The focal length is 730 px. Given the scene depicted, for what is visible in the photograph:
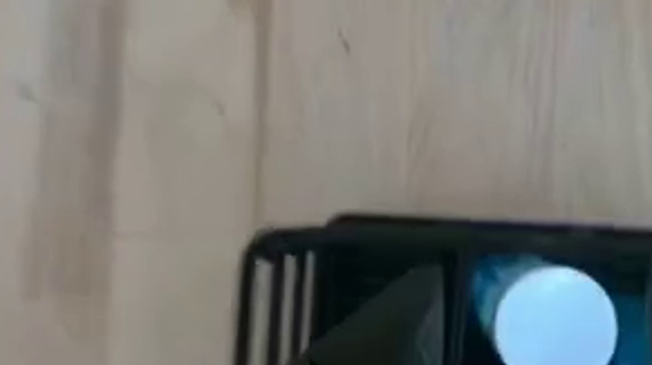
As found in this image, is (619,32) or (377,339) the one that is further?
(619,32)

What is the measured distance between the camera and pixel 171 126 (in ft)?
0.809

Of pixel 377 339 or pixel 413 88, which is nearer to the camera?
pixel 377 339

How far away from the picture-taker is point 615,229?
217 mm

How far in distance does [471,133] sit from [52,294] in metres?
0.142

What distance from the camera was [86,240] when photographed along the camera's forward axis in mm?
249

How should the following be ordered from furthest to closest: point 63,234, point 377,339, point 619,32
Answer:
point 63,234 > point 619,32 > point 377,339

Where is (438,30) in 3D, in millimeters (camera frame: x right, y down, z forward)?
(37, -50, 232)

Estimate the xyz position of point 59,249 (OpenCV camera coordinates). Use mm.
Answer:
(-82, 21, 251)

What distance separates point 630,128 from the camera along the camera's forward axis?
21.9 centimetres

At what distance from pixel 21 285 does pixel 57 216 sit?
0.024m

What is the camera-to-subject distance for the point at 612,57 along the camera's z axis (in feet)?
0.726

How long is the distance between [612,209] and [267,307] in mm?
114

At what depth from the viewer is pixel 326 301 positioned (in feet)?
0.734

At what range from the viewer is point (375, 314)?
3.42 inches

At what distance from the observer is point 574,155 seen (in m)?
0.222

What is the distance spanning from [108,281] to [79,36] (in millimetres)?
80

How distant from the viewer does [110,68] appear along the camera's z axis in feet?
0.825

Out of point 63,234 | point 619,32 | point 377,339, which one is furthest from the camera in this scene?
point 63,234

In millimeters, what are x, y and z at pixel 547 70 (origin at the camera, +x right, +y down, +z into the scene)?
(72, -36, 225)

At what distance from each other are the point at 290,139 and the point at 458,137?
54mm

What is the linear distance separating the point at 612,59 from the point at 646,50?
12 millimetres
